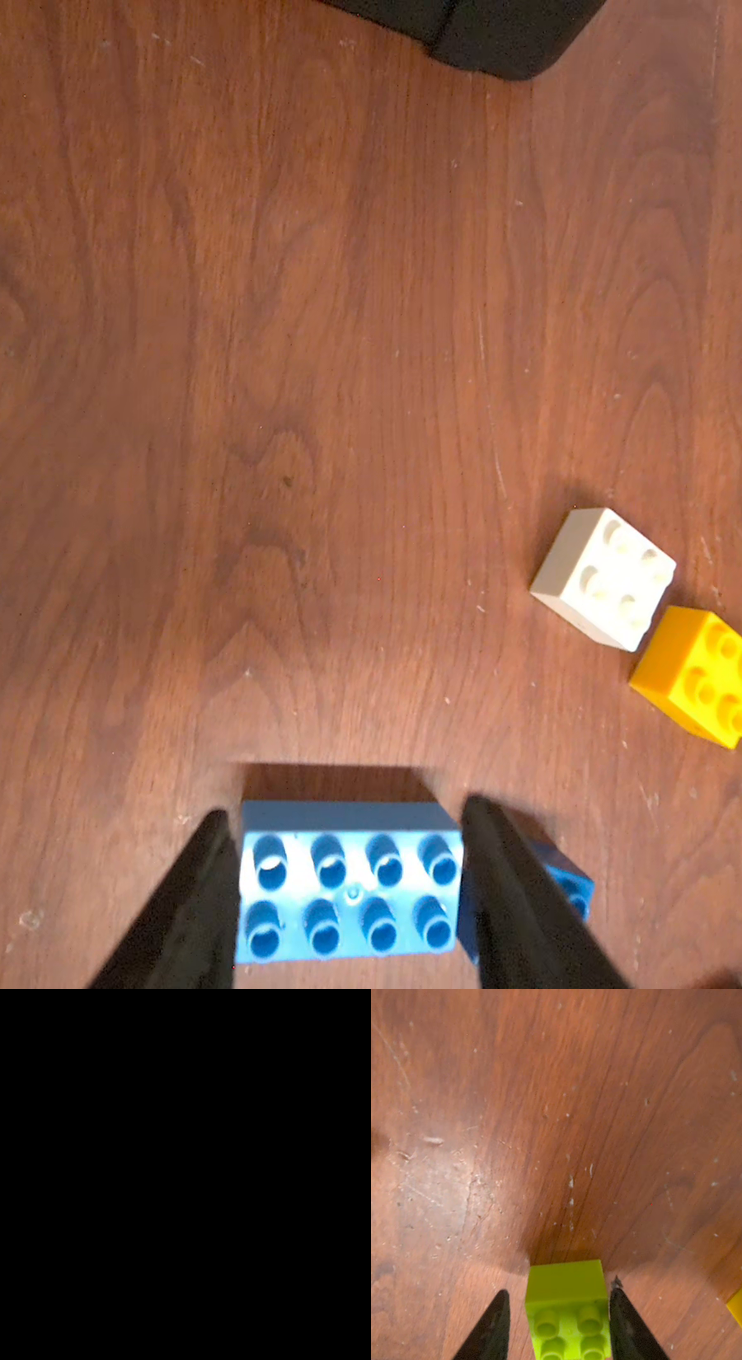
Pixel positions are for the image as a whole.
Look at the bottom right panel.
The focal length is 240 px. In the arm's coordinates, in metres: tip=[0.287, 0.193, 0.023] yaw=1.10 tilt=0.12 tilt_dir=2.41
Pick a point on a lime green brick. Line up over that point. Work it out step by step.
Lime green brick: pixel (568, 1313)
Where the gripper would land: (568, 1307)
Gap right in the image ≈ 0.000 m
Gap up in the image ≈ 0.004 m
Image right, in the arm's axes = (cos(yaw), sin(yaw)) = (cos(1.10), sin(1.10)) = (0.454, 0.891)
Image up, in the arm's axes = (-sin(yaw), cos(yaw)) = (-0.891, 0.454)
Move = gap right × image right + gap up × image up = 0.000 × (0.454, 0.891) + 0.004 × (-0.891, 0.454) = (-0.004, 0.002) m
Goal = tip + move = (0.287, 0.193) + (-0.004, 0.002) = (0.283, 0.195) m
Length of the move = √((-0.004)² + 0.002²) = 0.004 m
Lined up before moving (within 0.02 m)? 0.004 < 0.02, so yes
